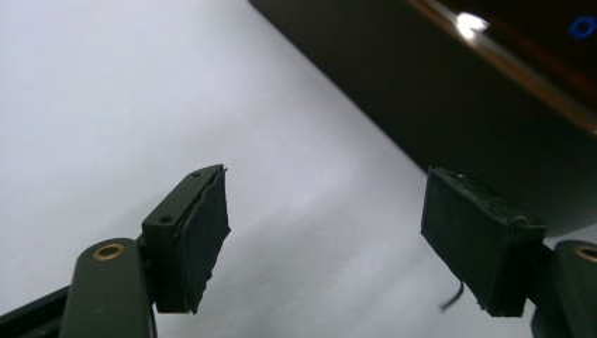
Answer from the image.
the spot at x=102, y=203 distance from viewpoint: 5 inches
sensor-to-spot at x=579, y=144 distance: 3 inches
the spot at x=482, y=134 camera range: 4 inches
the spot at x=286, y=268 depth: 5 inches
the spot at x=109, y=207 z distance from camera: 5 inches
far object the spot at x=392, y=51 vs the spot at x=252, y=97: The spot at x=252, y=97
